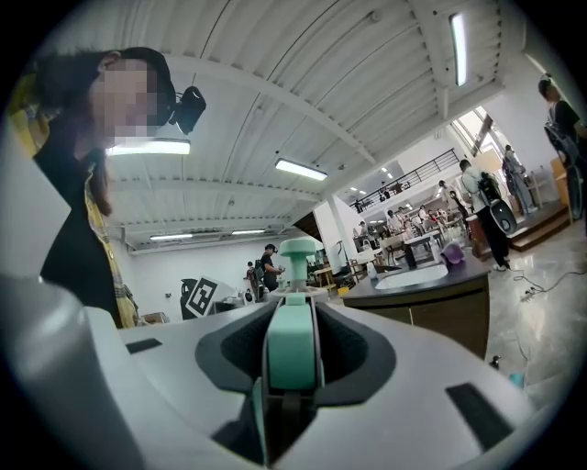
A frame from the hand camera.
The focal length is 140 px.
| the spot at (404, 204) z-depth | 582.3 centimetres |
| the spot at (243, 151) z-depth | 191.6 centimetres |
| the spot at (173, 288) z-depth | 351.6 centimetres |
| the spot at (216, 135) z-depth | 149.2 centimetres |
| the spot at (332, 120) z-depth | 166.9 centimetres |
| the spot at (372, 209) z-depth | 684.6 centimetres |
